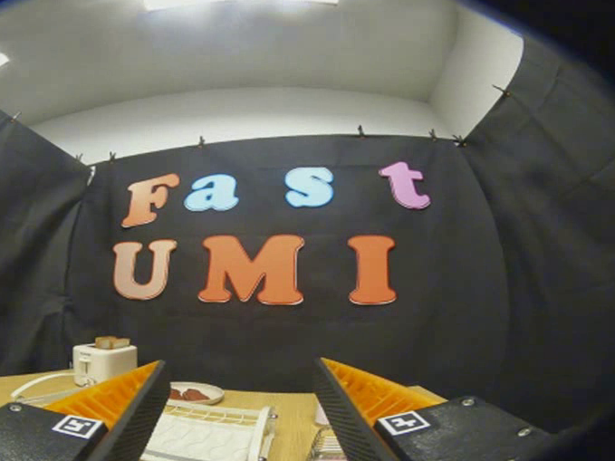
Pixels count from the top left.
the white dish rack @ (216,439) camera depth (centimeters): 38
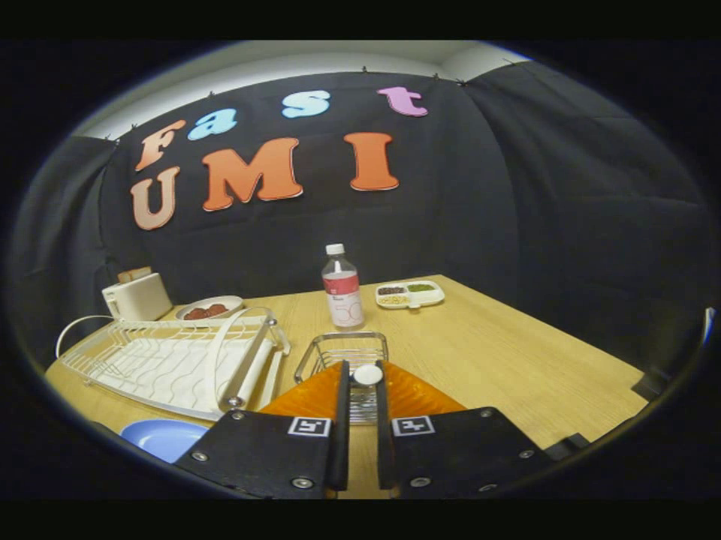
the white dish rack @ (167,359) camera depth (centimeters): 31
